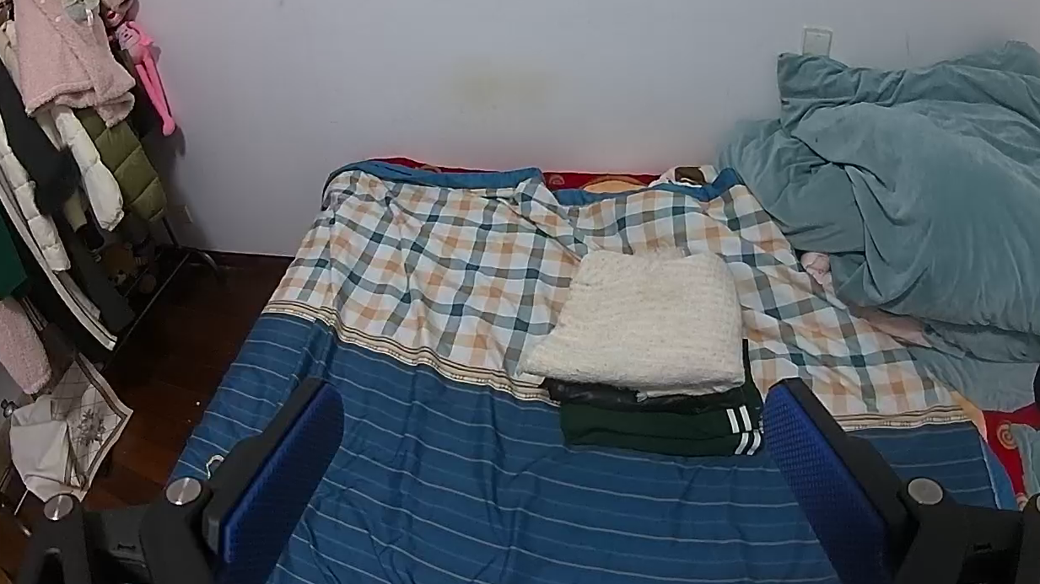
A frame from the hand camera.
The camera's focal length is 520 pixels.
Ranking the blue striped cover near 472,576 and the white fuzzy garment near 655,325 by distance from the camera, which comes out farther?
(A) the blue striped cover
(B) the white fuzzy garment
(B)
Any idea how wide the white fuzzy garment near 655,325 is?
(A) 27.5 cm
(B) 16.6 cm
(A)
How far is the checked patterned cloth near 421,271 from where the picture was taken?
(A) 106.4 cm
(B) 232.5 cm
(A)
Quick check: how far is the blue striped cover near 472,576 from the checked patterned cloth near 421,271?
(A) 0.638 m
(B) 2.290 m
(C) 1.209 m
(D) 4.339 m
(A)
